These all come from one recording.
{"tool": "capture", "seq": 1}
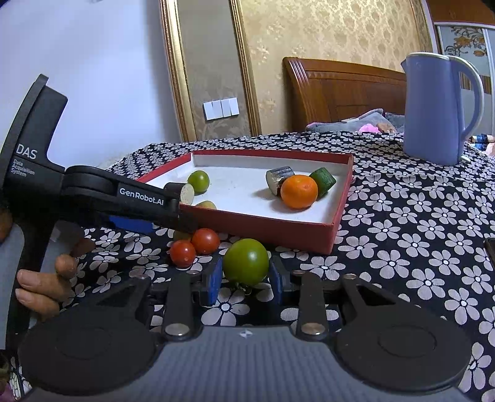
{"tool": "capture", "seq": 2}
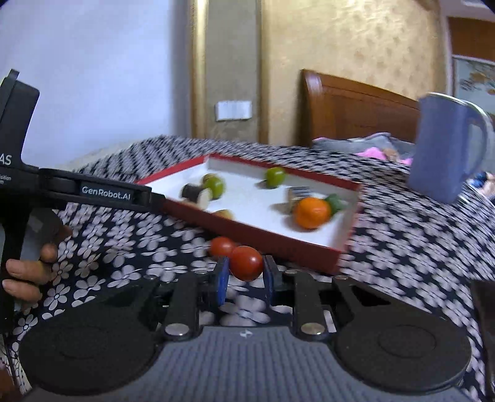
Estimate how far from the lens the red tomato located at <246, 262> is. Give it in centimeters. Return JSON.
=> {"answer_cm": 13.3}
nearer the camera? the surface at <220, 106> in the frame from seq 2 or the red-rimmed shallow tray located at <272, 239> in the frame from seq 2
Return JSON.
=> {"answer": "red-rimmed shallow tray located at <272, 239> in the frame from seq 2"}
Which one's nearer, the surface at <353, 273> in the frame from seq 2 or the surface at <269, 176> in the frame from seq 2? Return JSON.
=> {"answer": "surface at <353, 273> in the frame from seq 2"}
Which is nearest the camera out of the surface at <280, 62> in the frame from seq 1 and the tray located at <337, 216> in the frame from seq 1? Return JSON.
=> {"answer": "tray located at <337, 216> in the frame from seq 1"}
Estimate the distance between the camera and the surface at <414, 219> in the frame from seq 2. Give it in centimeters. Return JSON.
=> {"answer_cm": 29.6}
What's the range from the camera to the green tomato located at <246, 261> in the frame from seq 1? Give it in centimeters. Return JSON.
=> {"answer_cm": 13.5}
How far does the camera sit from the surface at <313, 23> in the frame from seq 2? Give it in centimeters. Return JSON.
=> {"answer_cm": 106.2}
